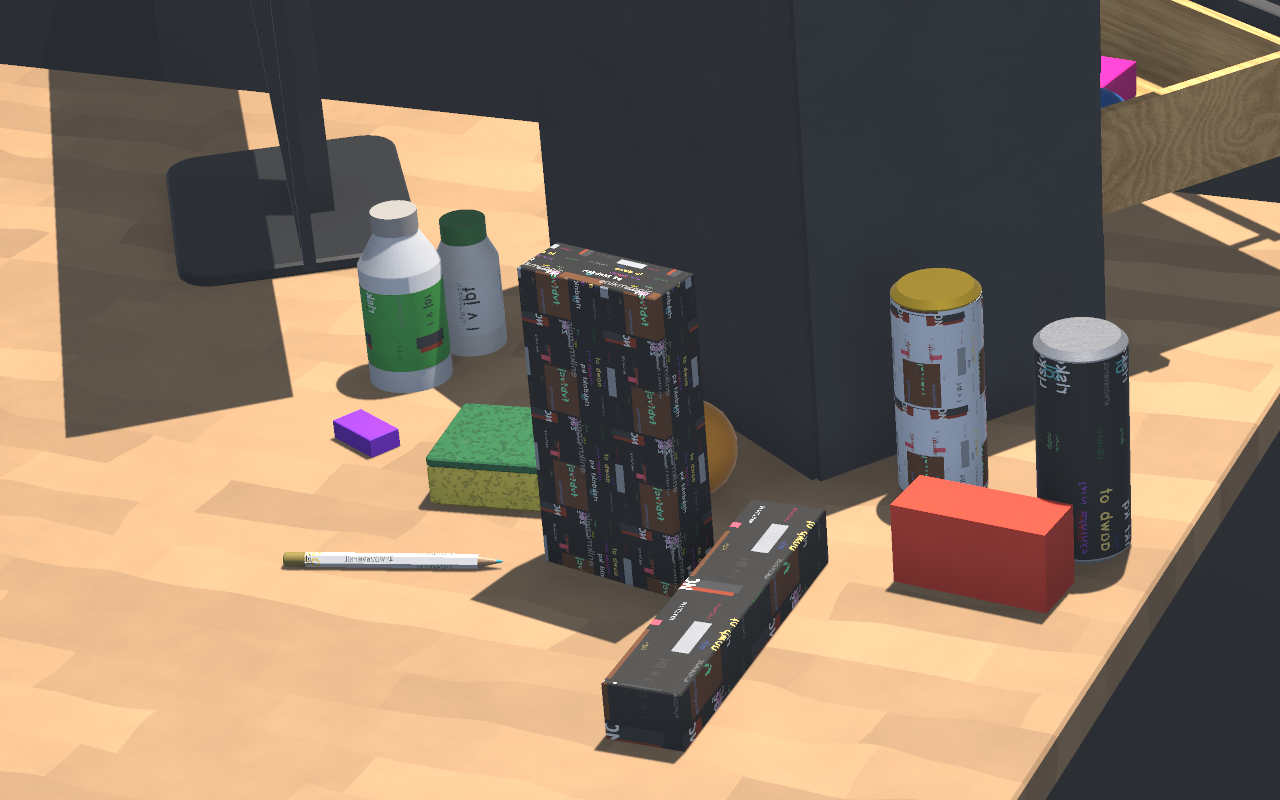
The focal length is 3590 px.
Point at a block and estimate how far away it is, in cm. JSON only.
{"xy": [983, 543], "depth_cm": 199.4}
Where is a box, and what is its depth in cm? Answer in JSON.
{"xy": [617, 416], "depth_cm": 200.6}
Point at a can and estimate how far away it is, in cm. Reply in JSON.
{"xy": [1085, 431], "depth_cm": 199.7}
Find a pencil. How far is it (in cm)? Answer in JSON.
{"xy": [386, 560], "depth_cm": 209.1}
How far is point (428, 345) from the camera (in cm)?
229.1
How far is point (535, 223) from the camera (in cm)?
252.9
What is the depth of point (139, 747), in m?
1.937
